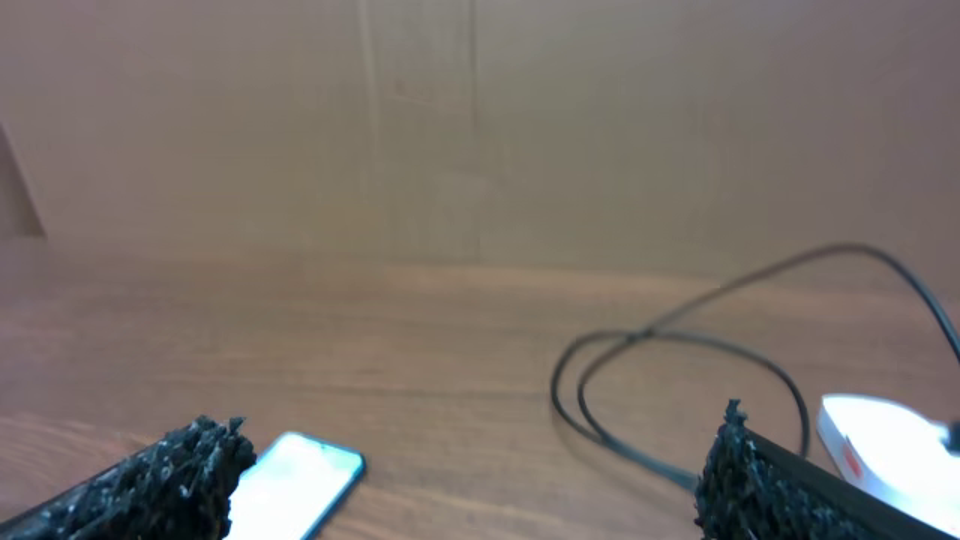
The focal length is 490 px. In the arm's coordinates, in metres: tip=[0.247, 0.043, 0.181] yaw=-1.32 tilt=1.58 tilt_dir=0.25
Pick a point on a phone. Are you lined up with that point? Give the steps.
Phone: at (305, 473)
Where the gripper would land if it went straight down: below the image
Error right in the image ~ -0.127 m
Error up in the image ~ 0.175 m
Image right, in the arm's axes = (cos(yaw), sin(yaw)) = (cos(-1.32), sin(-1.32)) = (0.248, -0.969)
Image up, in the arm's axes = (-sin(yaw), cos(yaw)) = (0.969, 0.248)
Move = error right * image right + error up * image up = -0.127 * (0.248, -0.969) + 0.175 * (0.969, 0.248) = (0.138, 0.166) m
Goal = tip + move = (0.247, 0.043) + (0.138, 0.166) = (0.385, 0.209) m
Length of the move = sqrt(0.138**2 + 0.166**2) = 0.216 m
Lined up (within 0.02 m)? 0.216 >= 0.02, so no
